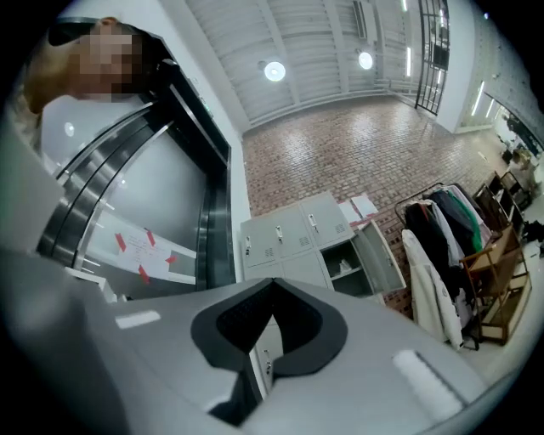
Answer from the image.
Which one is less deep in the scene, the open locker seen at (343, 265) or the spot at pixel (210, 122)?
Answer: The closer one is the open locker seen at (343, 265).
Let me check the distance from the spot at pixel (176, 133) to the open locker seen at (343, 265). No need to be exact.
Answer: Just about 1.9 m.
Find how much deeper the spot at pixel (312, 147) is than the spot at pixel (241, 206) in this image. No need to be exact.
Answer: Around 0.4 m deeper.
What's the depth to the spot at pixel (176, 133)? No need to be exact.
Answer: About 1.0 m from the camera.
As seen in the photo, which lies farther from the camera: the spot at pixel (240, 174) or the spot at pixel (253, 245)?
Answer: The spot at pixel (240, 174) is deeper.
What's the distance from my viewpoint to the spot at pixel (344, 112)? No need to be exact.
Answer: The spot at pixel (344, 112) sits about 2.3 m away.
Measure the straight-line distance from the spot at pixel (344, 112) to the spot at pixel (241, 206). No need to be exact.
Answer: My estimate is 3.2 m.
